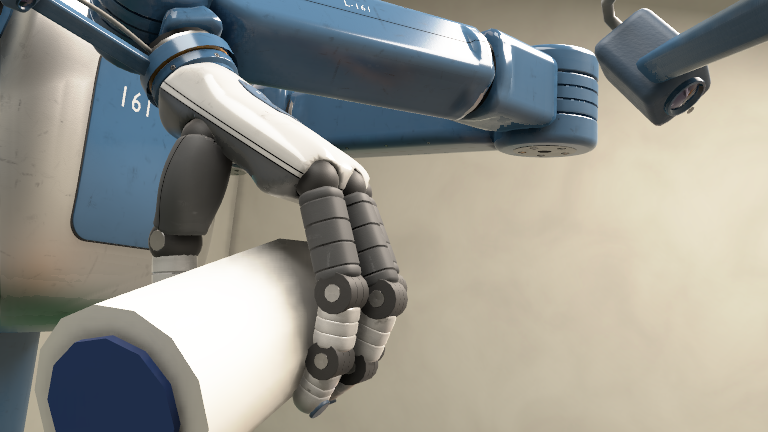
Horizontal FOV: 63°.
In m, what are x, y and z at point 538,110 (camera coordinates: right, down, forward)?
(0.153, -0.105, 0.624)

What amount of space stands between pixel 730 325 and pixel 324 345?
2.220m

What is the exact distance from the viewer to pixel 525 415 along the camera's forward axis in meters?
2.343

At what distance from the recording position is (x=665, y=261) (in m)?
2.257

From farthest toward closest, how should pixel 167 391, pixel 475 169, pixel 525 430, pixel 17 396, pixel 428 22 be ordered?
pixel 475 169 > pixel 525 430 > pixel 17 396 > pixel 428 22 > pixel 167 391

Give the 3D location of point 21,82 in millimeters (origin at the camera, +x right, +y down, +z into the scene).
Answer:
(-302, -111, 523)

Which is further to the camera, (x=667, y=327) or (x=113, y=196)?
(x=667, y=327)

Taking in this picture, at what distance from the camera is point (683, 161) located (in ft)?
7.500

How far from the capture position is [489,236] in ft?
8.166

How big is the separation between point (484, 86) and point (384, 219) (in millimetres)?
2089

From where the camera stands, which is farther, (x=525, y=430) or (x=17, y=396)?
(x=525, y=430)

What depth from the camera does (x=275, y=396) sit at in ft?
1.014

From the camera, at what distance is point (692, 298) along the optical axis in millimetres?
2210

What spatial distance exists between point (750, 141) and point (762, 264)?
43.5 cm

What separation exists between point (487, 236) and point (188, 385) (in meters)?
2.294

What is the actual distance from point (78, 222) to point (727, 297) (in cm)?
219.3

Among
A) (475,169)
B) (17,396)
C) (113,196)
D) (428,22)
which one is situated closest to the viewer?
(428,22)

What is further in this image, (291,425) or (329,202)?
(291,425)

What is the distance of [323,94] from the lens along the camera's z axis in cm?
53.2

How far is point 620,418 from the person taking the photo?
2.232 meters

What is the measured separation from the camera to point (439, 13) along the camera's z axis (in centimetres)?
270.6

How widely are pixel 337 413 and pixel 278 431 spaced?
287mm

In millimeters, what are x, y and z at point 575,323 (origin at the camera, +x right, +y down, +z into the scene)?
(710, 399, 2331)
